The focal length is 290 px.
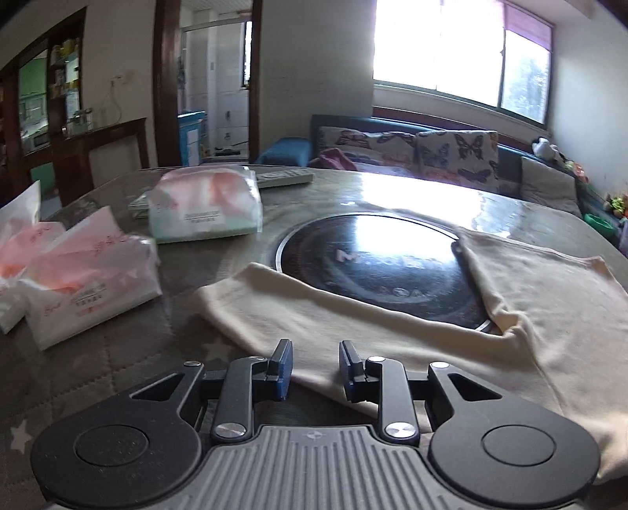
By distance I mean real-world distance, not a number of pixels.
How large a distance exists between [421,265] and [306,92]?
1827 millimetres

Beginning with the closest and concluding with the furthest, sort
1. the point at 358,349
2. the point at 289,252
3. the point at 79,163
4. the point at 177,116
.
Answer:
the point at 358,349, the point at 289,252, the point at 79,163, the point at 177,116

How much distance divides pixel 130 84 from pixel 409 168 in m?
2.153

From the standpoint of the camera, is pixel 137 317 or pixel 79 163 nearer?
pixel 137 317

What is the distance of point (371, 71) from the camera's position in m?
1.554

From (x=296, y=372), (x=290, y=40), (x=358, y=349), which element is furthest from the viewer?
(x=290, y=40)

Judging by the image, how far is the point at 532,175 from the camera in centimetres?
158.7

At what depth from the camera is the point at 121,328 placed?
0.589ft

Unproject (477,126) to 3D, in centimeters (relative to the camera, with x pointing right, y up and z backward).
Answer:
(151.2, 139.1, -213.7)

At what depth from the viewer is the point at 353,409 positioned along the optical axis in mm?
145

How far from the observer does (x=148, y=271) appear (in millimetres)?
197

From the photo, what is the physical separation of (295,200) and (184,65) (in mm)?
3849

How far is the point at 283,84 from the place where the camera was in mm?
1619

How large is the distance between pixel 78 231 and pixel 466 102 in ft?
9.600

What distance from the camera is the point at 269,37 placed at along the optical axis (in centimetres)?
141.5

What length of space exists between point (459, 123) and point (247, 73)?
2.787 m

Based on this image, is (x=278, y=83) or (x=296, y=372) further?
(x=278, y=83)

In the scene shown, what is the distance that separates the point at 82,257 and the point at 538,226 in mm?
635

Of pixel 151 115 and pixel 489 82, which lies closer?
pixel 151 115

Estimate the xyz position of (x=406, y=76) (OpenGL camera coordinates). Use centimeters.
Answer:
(82.4, 180.3, -208.6)

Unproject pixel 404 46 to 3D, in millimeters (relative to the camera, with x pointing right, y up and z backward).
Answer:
(802, 2056, -1909)

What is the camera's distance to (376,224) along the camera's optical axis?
350mm

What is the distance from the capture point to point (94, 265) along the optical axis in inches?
6.52
